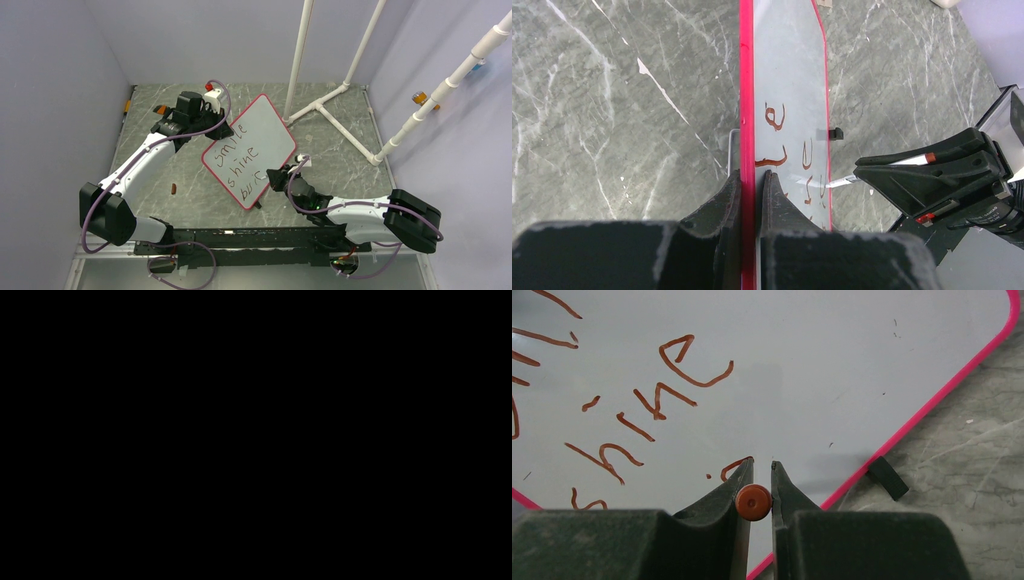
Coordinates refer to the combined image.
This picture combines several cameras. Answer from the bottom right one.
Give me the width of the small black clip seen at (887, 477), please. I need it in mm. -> 14 mm
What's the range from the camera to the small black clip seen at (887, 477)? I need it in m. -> 0.191 m
